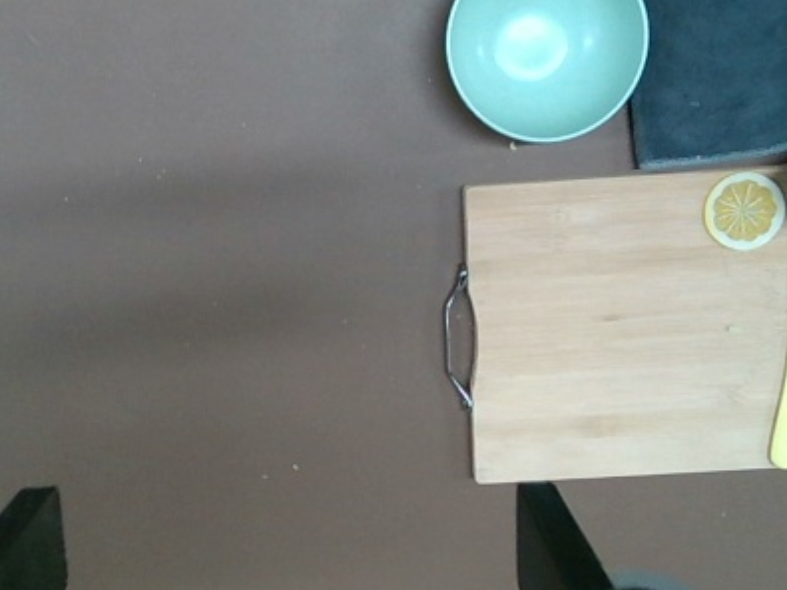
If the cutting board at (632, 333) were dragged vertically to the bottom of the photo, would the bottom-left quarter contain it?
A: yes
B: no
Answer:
B
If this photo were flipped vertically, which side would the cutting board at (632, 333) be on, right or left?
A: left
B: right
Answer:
B
